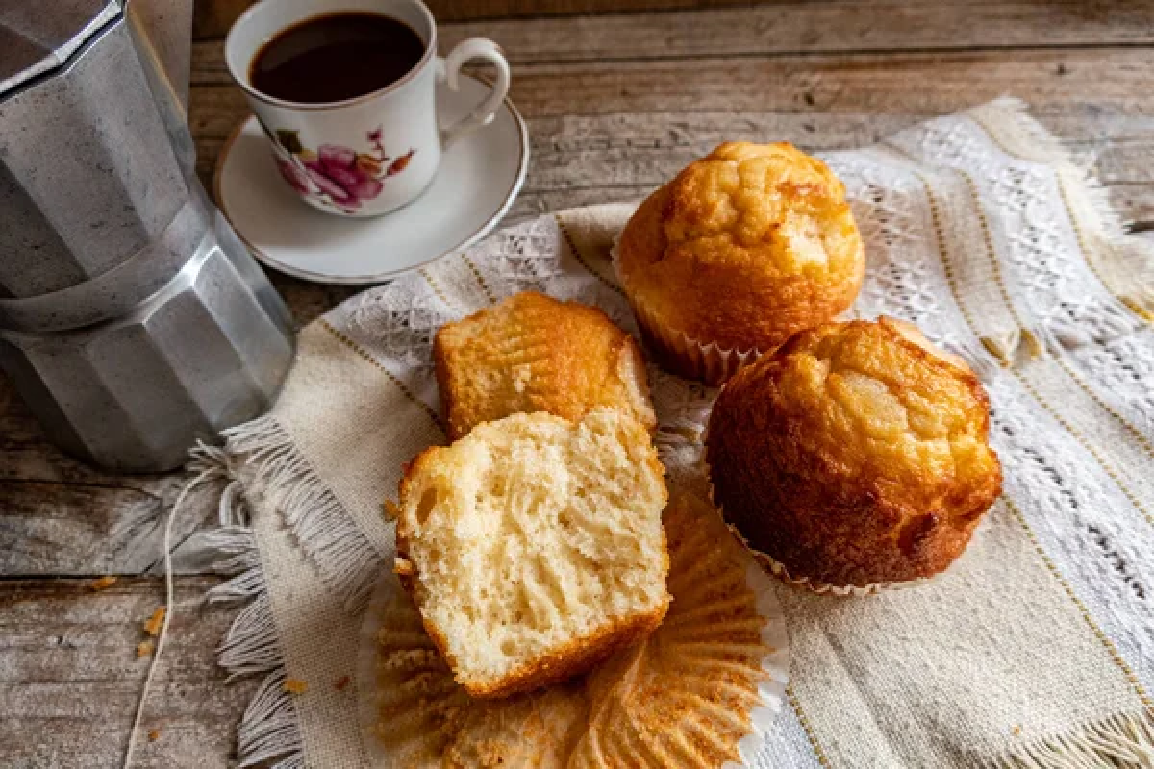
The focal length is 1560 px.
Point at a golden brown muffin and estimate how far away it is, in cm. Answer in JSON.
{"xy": [852, 456], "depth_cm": 42.9}
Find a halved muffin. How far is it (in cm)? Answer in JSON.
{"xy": [533, 548], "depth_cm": 43.9}
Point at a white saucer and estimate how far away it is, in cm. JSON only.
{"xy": [387, 235], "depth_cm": 54.5}
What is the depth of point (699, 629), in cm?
45.4
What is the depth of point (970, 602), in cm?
45.7
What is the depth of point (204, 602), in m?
0.47
